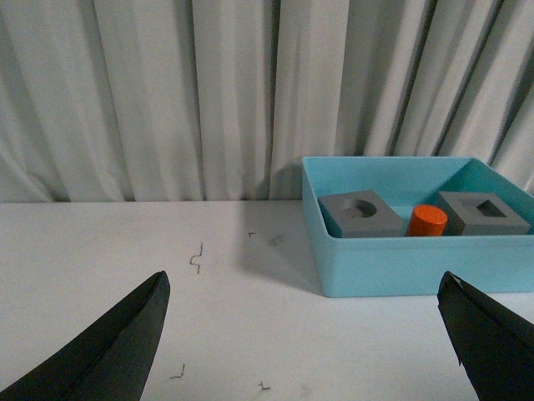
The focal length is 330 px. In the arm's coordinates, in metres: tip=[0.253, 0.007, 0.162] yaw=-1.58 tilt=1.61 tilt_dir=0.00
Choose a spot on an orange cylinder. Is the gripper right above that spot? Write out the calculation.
Orange cylinder: pixel (429, 219)
Where the gripper would land: below the image
Error right in the image ≈ 0.209 m
Error up in the image ≈ 0.298 m
Image right, in the arm's axes = (cos(yaw), sin(yaw)) = (cos(-1.58), sin(-1.58)) = (-0.009, -1.000)
Image up, in the arm's axes = (-sin(yaw), cos(yaw)) = (1.000, -0.009)
Move = error right × image right + error up × image up = 0.209 × (-0.009, -1.000) + 0.298 × (1.000, -0.009) = (0.296, -0.212) m
Target = tip + move = (0.253, 0.007) + (0.296, -0.212) = (0.549, -0.205) m
Distance to move = √(0.296² + (-0.212)²) = 0.364 m
Lined up (within 0.02 m)? 0.364 ≥ 0.02, so no
